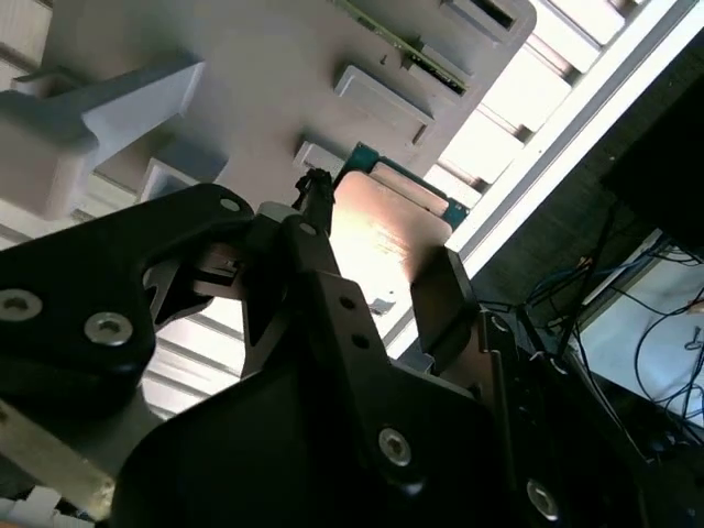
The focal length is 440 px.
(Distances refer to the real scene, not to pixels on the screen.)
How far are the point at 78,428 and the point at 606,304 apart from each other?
1364 mm

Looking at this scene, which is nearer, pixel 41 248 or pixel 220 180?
pixel 41 248

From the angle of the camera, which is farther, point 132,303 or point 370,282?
point 370,282

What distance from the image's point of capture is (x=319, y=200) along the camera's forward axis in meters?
0.132

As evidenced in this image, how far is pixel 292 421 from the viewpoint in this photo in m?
0.070

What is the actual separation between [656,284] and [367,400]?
4.475 ft

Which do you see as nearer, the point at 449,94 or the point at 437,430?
the point at 437,430

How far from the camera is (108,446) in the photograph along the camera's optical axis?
61 millimetres

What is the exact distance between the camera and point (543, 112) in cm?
25.7

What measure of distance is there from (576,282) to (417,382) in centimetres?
129.5

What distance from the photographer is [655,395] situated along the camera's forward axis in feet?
4.636

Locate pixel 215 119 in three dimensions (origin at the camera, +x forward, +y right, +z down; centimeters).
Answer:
(25.3, -7.9, -8.2)

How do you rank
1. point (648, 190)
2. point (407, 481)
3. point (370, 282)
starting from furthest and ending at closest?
point (648, 190) > point (370, 282) > point (407, 481)

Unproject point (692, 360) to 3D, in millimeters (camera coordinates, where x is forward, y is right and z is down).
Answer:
(1326, 1053, 307)

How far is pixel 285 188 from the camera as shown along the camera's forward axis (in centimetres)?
27.6

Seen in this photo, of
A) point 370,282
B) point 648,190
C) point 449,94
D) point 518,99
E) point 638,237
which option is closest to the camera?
point 370,282

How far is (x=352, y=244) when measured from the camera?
0.153 m

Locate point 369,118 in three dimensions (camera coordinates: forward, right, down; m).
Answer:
(0.250, 0.011, -0.082)

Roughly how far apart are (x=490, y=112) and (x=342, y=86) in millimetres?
91

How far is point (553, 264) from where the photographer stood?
1.301 meters

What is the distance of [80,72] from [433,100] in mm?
198

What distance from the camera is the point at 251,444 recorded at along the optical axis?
0.063 metres

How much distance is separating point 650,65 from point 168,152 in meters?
0.273
